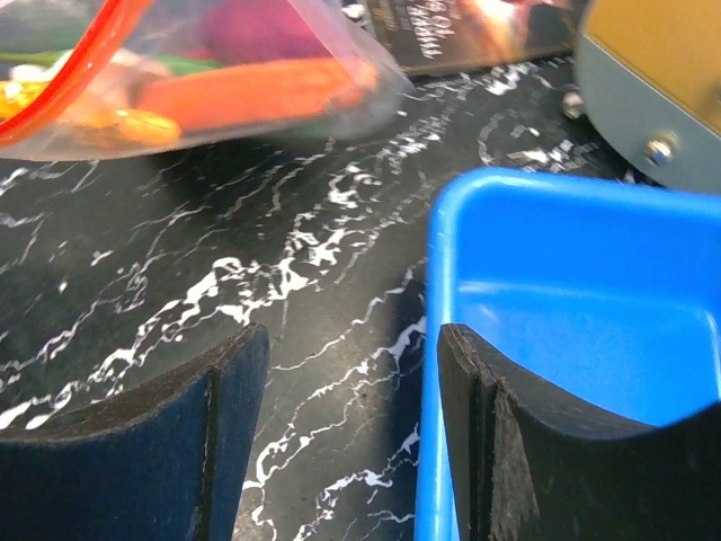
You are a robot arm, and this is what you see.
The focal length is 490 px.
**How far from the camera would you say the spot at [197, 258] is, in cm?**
39.3 cm

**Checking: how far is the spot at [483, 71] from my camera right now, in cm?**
46.7 cm

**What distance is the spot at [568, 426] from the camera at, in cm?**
6.6 cm

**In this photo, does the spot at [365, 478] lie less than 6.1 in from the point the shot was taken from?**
no

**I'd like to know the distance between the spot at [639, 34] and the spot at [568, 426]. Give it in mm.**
372 mm

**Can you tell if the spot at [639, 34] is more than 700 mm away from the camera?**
no

